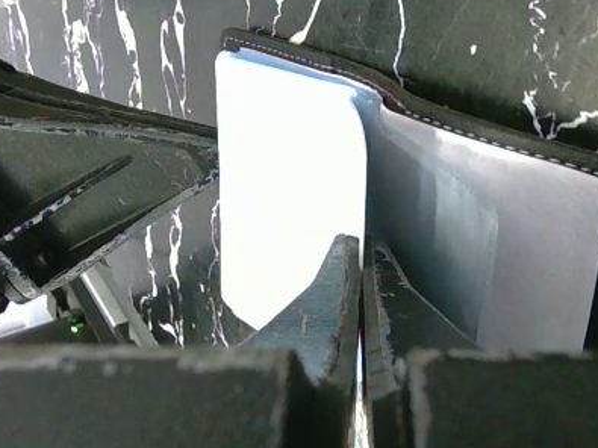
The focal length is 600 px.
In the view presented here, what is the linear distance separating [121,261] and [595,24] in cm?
33.7

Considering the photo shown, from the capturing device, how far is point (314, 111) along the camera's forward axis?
16.3 centimetres

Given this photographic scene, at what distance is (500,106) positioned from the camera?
0.121 m

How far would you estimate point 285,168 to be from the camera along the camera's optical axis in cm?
18.1

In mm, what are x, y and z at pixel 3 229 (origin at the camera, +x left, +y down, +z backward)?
(93, 1, -201)

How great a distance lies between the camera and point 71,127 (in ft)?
0.636

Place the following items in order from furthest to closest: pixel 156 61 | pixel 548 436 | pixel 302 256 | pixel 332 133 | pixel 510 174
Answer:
1. pixel 156 61
2. pixel 302 256
3. pixel 332 133
4. pixel 510 174
5. pixel 548 436

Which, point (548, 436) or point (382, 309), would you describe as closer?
point (548, 436)

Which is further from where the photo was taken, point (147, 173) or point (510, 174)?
point (147, 173)

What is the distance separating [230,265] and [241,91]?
0.064 meters

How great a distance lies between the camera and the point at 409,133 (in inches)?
5.51

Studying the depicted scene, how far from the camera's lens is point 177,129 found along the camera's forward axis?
212mm

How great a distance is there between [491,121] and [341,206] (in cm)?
5.2

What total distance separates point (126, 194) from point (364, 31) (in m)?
0.104

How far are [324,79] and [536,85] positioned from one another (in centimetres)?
6.4

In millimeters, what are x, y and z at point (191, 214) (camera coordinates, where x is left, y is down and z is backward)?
(48, -5, -277)

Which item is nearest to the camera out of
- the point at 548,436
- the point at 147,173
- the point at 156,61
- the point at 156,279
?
the point at 548,436

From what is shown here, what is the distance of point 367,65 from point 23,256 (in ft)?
0.430

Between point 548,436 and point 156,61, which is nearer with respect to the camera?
point 548,436

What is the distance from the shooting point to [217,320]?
0.279 m

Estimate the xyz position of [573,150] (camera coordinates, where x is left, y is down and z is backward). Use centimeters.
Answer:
(-5.2, -1.4, -10.7)

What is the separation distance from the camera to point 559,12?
10.5 cm

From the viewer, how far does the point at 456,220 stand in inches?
5.30
